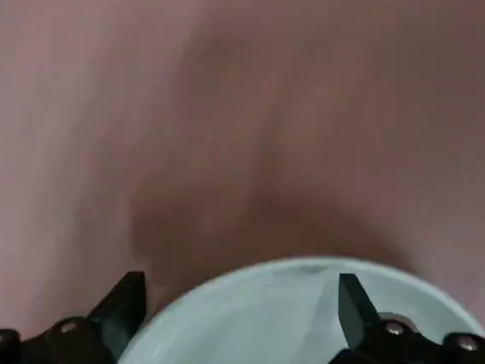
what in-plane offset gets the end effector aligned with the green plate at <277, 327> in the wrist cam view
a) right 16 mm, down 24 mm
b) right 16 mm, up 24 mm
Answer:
a) right 16 mm, down 24 mm
